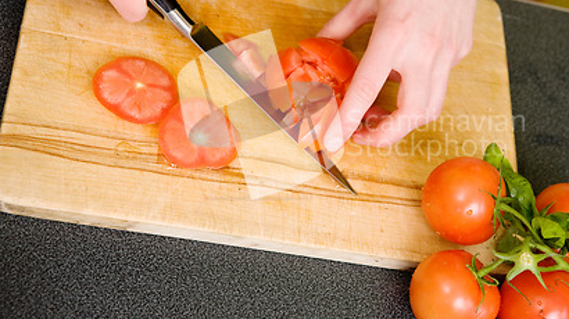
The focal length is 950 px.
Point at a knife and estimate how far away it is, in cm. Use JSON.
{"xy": [232, 71], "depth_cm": 66.4}
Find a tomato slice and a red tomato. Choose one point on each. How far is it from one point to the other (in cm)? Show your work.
Tomato slice: pixel (135, 89), depth ≈ 62.7 cm
Red tomato: pixel (312, 96), depth ≈ 65.6 cm
Offset in the image plane ≈ 11.6 cm
Depth offset = 65.6 - 62.7 = 2.9 cm
Total distance = √(offset in the image plane² + depth offset²) = √(11.6² + 2.9²) = 12.0 cm
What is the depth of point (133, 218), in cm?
60.7
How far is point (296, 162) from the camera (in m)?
0.660
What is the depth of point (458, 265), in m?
0.607
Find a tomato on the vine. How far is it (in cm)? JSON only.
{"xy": [451, 296], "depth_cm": 59.7}
